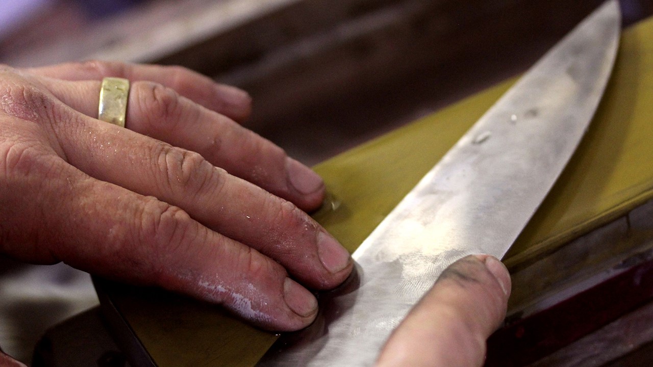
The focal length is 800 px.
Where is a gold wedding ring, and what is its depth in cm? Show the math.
Location: (114, 100)
Endpoints: (111, 123), (116, 78)
Size in pixels = √((116 − 111)² + (123 − 78)²) = 45 px
Real size ≈ 1.6 cm
Distance = focal length × real size ÷ size in pixels = 800 × 1.6 ÷ 45 = 28.4 cm
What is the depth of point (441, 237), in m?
0.254
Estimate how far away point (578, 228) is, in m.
0.261
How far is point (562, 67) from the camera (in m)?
0.317
